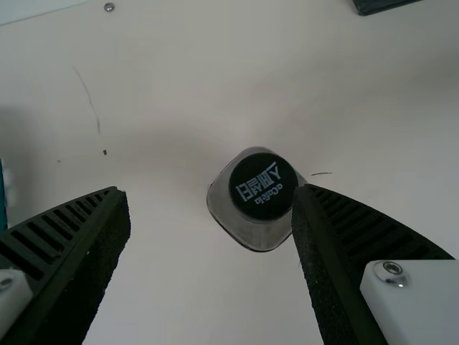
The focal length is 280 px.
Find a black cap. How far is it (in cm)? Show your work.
Location: (263, 180)
Edges: (252, 218), (272, 153)
Size in the image = √((272 - 252)² + (218 - 153)²) = 68 px
Real size ≈ 3.7 cm
Depth = focal length · real size / size in the image = 280 · 3.7 / 68 = 15.2 cm
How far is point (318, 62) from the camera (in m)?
0.351
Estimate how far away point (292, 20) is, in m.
0.366
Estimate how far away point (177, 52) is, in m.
0.364
